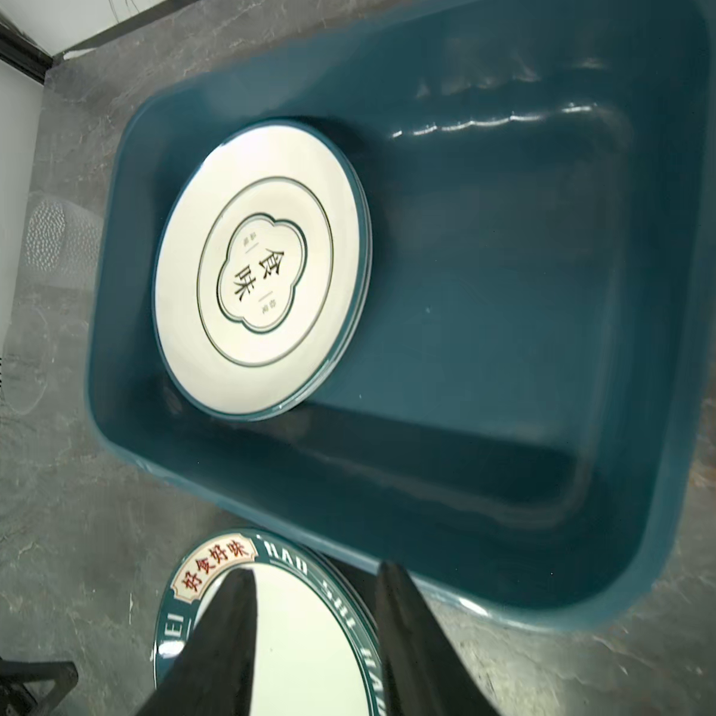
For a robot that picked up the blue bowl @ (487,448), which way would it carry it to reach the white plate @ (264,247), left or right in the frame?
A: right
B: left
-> B
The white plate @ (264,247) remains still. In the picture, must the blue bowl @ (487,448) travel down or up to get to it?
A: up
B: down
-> A
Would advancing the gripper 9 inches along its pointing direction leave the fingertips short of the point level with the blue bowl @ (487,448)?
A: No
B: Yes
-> A
